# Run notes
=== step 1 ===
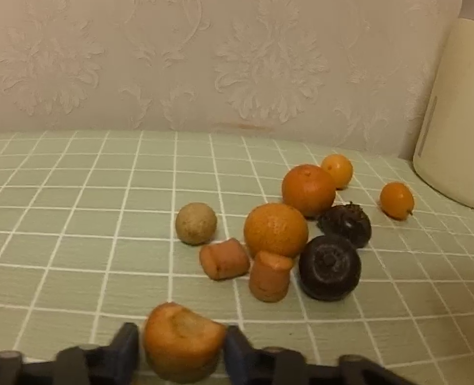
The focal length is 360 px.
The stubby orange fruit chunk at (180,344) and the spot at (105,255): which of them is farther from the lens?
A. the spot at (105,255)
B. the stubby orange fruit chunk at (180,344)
A.
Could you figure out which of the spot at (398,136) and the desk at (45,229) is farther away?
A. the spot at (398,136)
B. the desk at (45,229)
A.
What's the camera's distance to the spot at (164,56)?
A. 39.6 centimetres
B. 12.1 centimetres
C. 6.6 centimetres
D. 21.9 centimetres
A.
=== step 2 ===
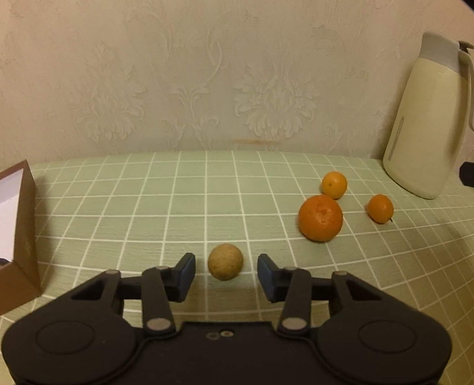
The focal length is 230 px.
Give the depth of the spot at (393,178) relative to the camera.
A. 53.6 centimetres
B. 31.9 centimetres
B.
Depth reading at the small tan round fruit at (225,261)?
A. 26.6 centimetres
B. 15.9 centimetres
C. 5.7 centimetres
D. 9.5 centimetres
B.
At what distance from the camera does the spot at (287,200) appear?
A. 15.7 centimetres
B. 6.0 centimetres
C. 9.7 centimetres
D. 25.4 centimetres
D.
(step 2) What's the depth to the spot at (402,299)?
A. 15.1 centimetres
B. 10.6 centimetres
A.
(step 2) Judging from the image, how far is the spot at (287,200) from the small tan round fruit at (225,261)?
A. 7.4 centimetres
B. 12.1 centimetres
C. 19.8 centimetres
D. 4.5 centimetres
B.
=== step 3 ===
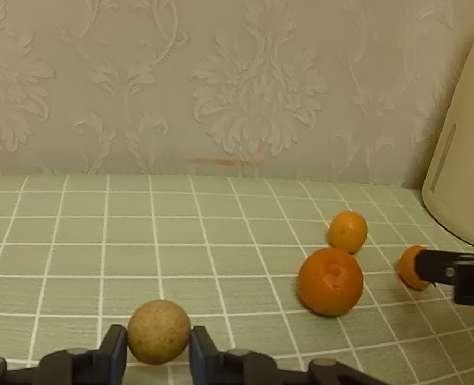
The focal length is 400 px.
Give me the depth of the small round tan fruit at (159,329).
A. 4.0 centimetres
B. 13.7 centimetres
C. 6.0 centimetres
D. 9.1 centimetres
B.
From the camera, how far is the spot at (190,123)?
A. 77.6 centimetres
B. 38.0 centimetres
B.
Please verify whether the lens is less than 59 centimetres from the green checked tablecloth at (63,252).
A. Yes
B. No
A.
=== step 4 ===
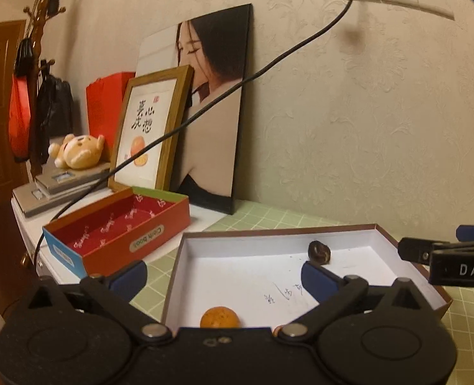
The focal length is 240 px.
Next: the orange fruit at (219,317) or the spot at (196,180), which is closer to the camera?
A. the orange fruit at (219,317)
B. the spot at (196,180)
A.
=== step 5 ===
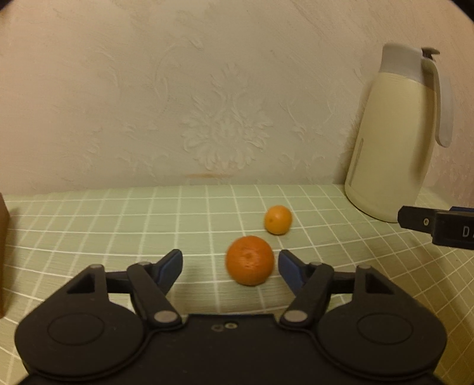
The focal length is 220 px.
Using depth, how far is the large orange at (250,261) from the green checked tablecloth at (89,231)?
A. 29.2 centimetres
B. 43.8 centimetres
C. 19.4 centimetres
C.
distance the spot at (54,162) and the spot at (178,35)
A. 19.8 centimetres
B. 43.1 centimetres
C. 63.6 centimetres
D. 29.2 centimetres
D.
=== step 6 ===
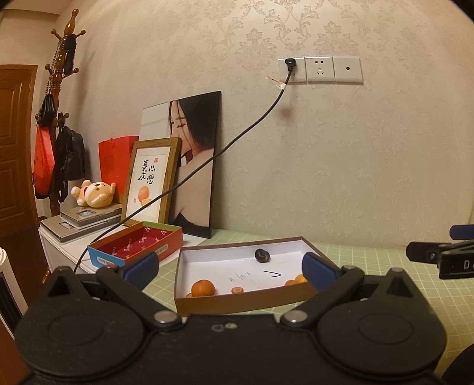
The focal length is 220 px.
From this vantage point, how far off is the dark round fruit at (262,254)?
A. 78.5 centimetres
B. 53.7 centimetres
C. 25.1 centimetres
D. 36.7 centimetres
B.
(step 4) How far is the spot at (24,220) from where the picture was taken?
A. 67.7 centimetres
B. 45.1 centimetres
B.
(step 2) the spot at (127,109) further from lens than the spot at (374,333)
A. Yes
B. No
A.
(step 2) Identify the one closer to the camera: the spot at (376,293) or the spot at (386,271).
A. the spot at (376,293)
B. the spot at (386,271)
A.
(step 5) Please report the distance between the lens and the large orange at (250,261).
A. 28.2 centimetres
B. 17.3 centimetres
B.
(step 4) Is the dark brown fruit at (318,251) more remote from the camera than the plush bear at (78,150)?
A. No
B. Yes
A.
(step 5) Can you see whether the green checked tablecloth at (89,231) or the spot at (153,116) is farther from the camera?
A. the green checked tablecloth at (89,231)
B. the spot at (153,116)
B.
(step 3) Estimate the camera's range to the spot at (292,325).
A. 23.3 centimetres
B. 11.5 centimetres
A.
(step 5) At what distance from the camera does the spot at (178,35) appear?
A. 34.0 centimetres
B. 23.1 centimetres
B.
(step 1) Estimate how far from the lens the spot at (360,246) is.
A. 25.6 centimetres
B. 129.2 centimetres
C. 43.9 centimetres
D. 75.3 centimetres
A.
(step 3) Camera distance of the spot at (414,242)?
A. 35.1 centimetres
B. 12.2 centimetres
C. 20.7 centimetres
A.
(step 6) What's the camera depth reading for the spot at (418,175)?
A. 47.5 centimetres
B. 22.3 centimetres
A.
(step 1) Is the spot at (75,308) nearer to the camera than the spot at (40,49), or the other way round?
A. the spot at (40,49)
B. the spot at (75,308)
B.
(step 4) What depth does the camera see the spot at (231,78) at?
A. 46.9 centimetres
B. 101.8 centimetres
A.
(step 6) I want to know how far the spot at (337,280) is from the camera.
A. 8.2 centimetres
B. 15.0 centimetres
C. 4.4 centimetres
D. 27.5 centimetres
A.
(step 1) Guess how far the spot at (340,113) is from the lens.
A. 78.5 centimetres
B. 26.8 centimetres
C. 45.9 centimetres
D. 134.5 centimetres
C.
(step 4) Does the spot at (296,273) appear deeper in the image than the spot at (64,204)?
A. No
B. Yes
A.
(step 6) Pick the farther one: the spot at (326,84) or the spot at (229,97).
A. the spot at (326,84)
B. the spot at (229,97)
B.
